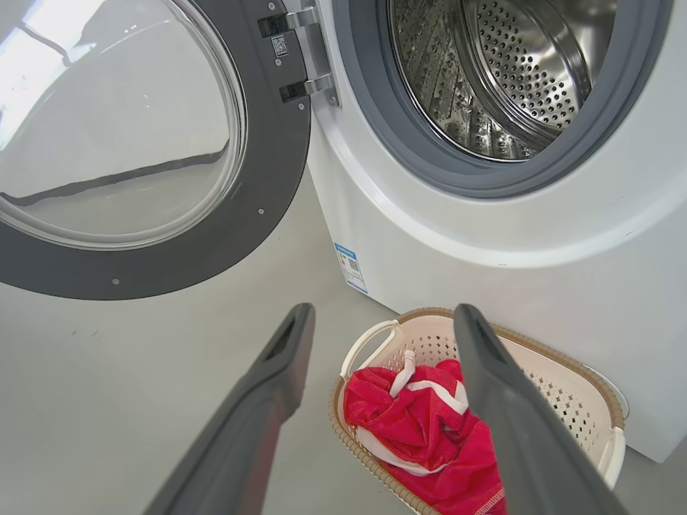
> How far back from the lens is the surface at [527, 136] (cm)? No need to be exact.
Approximately 59 cm.
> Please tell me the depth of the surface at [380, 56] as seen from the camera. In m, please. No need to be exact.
It's about 0.46 m away.
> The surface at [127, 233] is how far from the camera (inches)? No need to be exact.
Its depth is about 18 in.
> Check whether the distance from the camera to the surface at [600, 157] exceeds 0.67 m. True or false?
false
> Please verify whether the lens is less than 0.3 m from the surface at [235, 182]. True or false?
false
